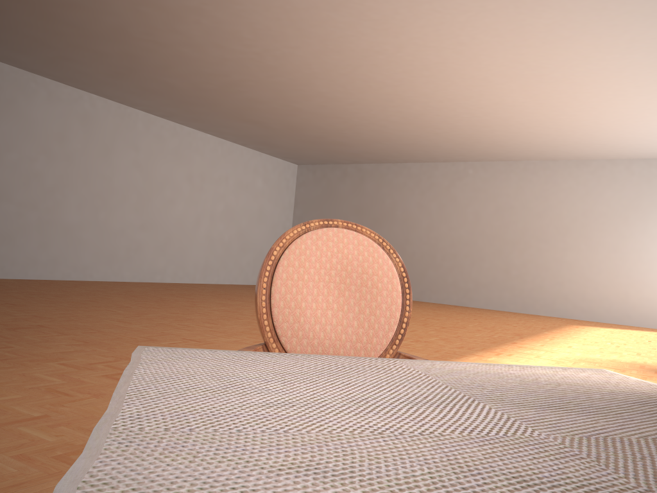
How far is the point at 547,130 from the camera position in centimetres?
1186

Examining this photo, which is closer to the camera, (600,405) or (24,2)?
(600,405)

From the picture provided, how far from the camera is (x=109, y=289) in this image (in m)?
10.4

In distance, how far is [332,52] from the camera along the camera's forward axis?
8.56 meters

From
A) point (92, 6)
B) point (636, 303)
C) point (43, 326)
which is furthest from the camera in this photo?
point (636, 303)

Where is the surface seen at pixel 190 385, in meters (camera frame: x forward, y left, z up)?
(0.59, 0.14, -0.14)

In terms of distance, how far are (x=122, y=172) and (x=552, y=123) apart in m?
9.32

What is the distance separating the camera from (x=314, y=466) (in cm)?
39

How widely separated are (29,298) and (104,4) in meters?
4.07

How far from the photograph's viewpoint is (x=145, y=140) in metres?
13.4

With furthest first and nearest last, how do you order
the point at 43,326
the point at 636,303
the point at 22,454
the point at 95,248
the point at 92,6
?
the point at 636,303, the point at 95,248, the point at 92,6, the point at 43,326, the point at 22,454

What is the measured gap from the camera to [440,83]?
9.51 m

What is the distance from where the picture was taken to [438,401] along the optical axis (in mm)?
618

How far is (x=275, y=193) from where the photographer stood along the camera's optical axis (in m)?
17.9

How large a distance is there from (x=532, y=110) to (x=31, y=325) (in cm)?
902

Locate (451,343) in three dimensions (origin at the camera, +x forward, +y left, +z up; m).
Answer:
(6.83, -1.47, -1.08)

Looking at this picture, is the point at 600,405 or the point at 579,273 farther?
the point at 579,273

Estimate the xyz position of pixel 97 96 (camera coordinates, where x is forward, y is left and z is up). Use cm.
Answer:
(1228, 498, 338)

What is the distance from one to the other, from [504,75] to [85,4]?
20.2ft

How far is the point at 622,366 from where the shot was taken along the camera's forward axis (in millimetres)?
6119

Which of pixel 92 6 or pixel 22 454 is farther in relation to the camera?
pixel 92 6

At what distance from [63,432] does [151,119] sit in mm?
12187

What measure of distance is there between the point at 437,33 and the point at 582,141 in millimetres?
6464
